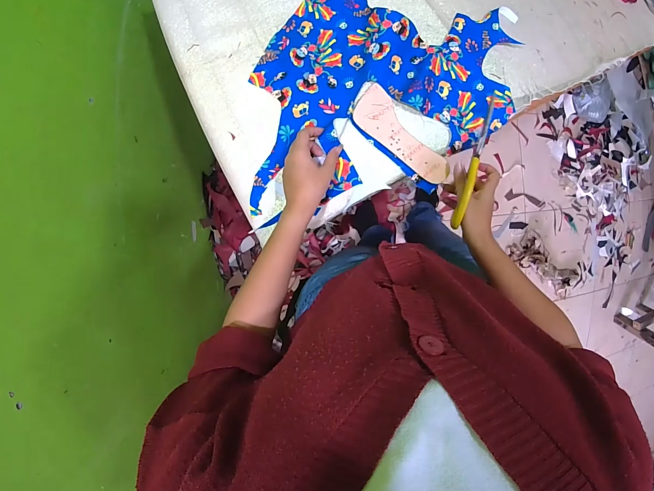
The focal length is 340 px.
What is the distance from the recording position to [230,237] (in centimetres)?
116.3

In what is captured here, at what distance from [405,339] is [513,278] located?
22.5 centimetres

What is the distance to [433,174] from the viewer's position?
46.5 centimetres

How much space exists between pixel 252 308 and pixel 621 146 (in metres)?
1.576

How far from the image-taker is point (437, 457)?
0.159m

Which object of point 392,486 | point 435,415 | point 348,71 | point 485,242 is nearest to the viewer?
point 392,486

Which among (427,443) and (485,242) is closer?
(427,443)

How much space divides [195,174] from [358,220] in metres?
0.596

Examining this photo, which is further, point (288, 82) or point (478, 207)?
point (288, 82)

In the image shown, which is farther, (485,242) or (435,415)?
(485,242)

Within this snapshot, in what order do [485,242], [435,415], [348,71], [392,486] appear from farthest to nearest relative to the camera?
[348,71]
[485,242]
[435,415]
[392,486]

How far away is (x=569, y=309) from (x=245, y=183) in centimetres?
146.9

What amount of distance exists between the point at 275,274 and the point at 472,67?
427 millimetres

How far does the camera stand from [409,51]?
443 millimetres

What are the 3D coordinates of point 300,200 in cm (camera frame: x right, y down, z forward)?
(-3.3, -5.6, 42.0)

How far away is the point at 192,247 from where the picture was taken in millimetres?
1016

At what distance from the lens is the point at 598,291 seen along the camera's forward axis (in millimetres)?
1146

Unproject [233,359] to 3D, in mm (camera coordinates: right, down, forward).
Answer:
(-95, 116, 320)

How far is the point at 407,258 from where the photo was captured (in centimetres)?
35.9

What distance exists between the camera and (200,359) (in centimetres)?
33.1

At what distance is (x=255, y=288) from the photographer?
39.0 cm

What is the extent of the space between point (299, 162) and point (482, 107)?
291mm

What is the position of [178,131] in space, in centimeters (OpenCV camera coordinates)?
(-46.7, -34.1, 92.8)
